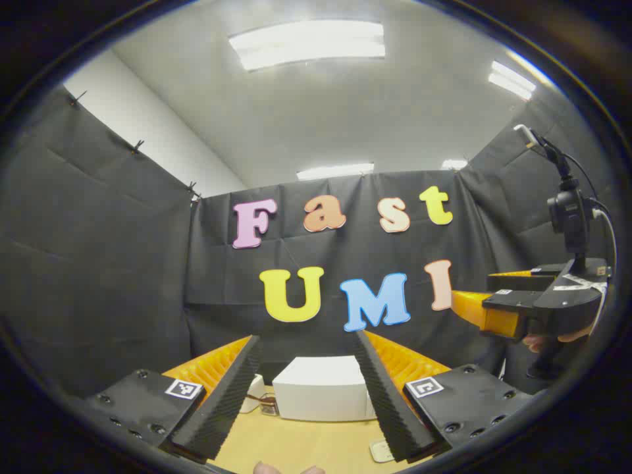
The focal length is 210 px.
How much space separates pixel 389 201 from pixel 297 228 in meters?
0.598

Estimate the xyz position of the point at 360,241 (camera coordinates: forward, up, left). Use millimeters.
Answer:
(1170, -31, -252)

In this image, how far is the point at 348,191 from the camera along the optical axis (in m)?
1.302

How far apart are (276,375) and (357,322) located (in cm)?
55.7

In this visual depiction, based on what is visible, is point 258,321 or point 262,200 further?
point 262,200

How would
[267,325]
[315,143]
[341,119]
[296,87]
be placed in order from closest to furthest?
[267,325], [296,87], [341,119], [315,143]

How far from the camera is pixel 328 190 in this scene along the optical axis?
1.322m

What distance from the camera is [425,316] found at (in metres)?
0.979

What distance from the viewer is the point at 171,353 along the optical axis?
2.439ft

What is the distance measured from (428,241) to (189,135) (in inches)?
98.66

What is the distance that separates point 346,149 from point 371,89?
3.595 ft

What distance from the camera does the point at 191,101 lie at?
142.4 centimetres

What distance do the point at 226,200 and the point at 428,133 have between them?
2.555 meters

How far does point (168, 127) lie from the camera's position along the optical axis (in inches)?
55.11

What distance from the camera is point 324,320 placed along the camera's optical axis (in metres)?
1.036

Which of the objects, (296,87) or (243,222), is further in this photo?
(296,87)

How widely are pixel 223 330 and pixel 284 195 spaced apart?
100.6 cm

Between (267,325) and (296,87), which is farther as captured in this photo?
(296,87)

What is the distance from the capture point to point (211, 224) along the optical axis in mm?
1253

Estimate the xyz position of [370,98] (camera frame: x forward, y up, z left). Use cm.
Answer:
(168.2, 163.2, -59.2)

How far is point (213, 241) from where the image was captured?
119.6 cm

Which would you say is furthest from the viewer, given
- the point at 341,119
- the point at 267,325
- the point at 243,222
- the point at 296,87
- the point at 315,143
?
the point at 315,143

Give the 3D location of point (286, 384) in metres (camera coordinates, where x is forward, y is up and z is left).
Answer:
(0.528, -0.550, 0.089)
